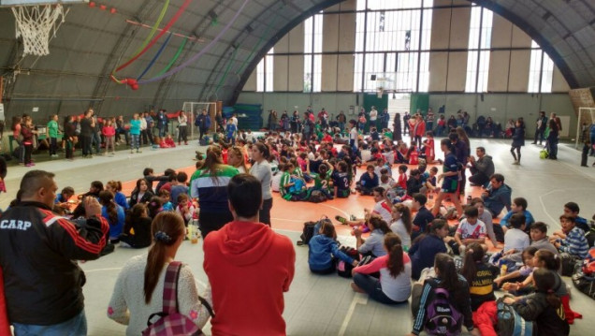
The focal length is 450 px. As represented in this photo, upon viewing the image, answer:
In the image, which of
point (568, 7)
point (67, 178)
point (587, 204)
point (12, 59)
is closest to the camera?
point (587, 204)

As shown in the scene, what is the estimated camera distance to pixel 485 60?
30531 millimetres

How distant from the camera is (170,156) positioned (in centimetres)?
1888

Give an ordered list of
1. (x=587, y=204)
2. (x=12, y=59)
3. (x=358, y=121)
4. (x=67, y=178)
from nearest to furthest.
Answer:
(x=587, y=204) < (x=67, y=178) < (x=12, y=59) < (x=358, y=121)

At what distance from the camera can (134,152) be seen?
20062 mm

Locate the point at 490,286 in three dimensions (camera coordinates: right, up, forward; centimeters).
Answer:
(215, -132, 499)

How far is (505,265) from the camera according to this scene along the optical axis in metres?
6.23

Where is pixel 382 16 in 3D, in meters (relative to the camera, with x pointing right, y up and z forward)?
(6.03, 10.79, 31.98)

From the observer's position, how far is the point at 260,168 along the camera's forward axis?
5875 millimetres

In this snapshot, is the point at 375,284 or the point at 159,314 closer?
the point at 159,314

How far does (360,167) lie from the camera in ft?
54.0

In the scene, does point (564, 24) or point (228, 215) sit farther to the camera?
point (564, 24)

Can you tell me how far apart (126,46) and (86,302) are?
18.2 meters

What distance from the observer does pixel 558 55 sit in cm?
2830

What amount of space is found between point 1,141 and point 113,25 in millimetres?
6686

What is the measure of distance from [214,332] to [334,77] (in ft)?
105

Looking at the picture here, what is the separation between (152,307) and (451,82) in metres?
31.7

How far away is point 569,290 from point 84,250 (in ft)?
19.0

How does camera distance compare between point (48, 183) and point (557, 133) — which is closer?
point (48, 183)

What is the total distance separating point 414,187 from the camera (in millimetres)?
11023

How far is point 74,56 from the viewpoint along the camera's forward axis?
62.2 ft

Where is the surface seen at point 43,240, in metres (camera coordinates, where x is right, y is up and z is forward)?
(-1.54, -0.44, 2.72)

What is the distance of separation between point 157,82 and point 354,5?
15460 mm
